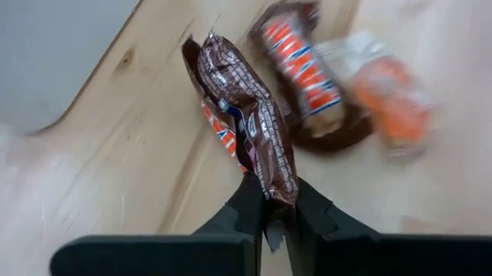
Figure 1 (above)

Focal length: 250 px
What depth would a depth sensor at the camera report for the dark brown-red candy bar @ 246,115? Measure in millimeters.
around 96 millimeters
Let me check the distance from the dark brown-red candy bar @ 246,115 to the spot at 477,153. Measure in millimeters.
around 109 millimeters
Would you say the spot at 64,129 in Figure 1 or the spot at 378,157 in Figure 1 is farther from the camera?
the spot at 64,129 in Figure 1
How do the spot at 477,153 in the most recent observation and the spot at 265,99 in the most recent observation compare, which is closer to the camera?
the spot at 265,99 in the most recent observation
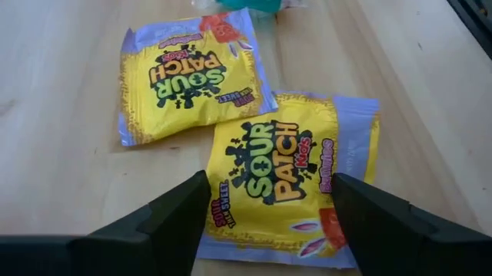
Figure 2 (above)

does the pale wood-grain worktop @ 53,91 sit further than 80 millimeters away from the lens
yes
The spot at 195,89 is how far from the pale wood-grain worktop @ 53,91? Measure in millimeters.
around 78 millimeters
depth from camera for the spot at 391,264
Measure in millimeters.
around 69 millimeters
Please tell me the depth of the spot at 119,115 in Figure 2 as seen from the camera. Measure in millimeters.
around 119 millimeters
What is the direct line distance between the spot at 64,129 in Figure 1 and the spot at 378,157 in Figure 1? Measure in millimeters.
around 172 millimeters
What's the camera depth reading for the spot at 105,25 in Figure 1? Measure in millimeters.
around 156 millimeters
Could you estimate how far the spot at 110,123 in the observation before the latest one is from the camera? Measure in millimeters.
around 143 millimeters
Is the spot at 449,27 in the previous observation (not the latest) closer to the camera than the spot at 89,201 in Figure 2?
no
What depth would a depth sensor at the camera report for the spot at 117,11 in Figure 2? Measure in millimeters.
around 159 millimeters
